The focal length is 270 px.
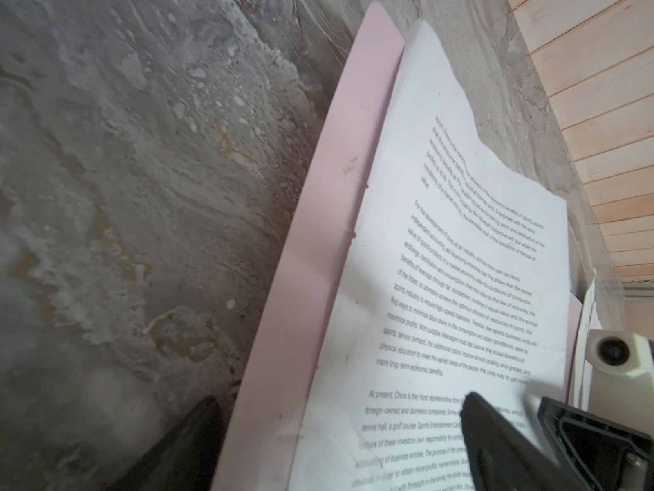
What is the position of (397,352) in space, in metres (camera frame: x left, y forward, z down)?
(-0.034, 0.128, 0.048)

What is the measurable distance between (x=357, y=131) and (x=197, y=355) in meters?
0.10

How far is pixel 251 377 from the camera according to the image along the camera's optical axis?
0.09 metres

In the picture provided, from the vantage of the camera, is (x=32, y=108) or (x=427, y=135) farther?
(x=427, y=135)

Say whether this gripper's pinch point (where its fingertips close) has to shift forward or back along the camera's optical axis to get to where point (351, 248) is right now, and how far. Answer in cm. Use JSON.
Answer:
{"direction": "forward", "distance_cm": 2.0}

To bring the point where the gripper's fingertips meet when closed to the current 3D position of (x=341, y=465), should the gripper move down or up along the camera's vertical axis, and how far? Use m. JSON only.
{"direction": "down", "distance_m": 0.027}

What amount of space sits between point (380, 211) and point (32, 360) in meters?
0.12

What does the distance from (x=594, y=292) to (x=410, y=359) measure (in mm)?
551

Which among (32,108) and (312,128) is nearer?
(32,108)

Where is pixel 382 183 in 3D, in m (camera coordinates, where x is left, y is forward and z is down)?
(-0.025, 0.121, -0.025)

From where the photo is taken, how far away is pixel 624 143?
43.3 cm

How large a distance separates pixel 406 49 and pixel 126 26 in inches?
4.53

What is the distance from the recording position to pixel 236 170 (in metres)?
0.11

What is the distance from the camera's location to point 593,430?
0.17m

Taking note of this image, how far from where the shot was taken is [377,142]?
0.395 ft

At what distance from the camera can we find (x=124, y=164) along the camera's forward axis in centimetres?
9.2

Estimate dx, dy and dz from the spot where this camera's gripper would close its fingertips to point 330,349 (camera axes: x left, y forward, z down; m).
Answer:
(0.002, 0.012, -0.016)

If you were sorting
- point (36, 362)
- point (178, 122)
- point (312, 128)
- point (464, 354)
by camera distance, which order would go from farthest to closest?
point (464, 354), point (312, 128), point (178, 122), point (36, 362)

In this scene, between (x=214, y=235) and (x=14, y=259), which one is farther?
(x=214, y=235)

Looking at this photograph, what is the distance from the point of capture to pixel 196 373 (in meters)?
0.10

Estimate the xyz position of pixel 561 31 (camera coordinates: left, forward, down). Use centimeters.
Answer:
(-31.2, 35.6, -26.5)

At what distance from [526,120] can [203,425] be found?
418mm

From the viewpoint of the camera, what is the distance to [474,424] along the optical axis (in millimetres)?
80

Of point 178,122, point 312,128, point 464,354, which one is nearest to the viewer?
point 178,122

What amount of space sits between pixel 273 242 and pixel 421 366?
95 mm

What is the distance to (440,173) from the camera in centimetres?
14.8

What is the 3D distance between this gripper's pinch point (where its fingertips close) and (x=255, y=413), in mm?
27
